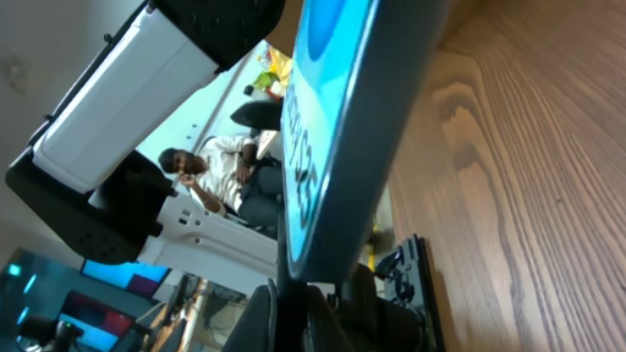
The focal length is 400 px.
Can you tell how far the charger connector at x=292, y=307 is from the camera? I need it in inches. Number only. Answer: 3.4
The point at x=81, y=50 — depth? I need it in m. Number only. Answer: 2.795
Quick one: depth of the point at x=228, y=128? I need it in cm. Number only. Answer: 307.6
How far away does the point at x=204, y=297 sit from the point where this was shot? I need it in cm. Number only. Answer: 156.1
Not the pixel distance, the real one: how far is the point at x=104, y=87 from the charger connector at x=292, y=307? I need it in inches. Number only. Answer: 9.2
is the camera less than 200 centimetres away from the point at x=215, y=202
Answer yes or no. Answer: No.
